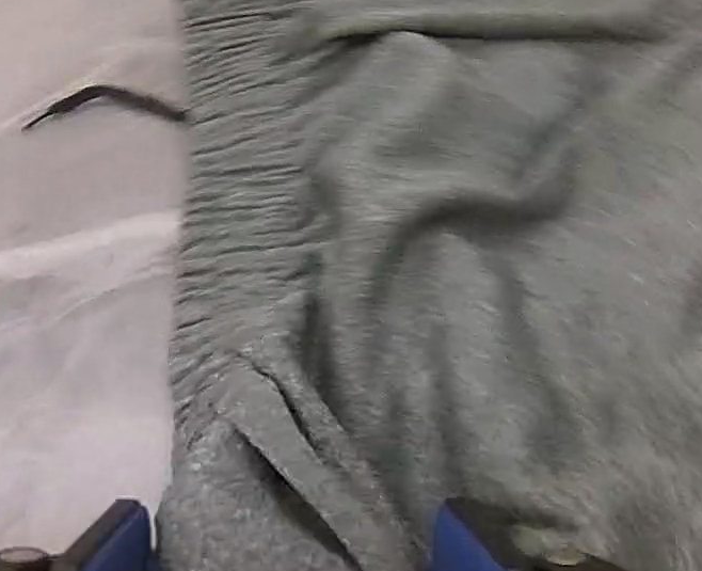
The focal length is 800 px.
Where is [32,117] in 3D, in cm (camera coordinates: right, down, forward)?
(-14.0, -7.6, 33.0)

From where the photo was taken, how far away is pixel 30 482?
0.677 ft

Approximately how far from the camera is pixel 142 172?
11.34 inches

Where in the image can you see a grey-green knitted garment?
(658, 211)

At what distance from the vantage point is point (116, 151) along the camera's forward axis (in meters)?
0.300

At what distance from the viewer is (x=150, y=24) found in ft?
1.204

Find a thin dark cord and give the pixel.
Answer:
(94, 93)

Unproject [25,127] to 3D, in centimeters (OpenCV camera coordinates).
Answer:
(-14.2, -7.1, 32.6)

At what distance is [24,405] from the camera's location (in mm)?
225

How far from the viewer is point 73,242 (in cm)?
26.9

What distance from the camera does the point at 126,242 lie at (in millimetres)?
264

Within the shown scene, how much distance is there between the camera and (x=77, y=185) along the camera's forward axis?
0.291 m
